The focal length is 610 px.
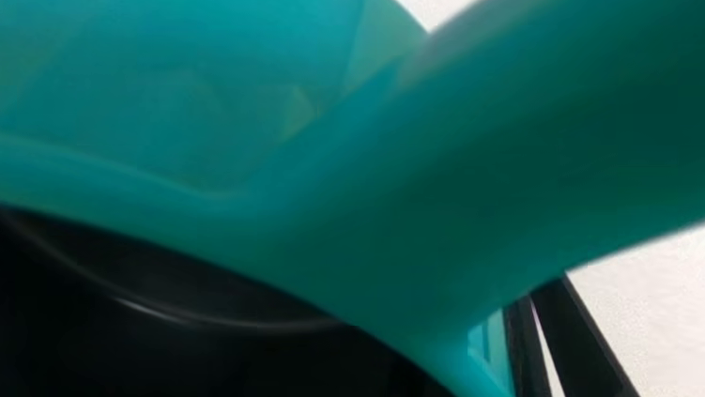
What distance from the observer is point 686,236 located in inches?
5.69

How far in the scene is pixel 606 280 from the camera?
148mm

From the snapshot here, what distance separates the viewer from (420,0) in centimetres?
17.0

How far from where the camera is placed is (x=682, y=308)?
0.14 metres
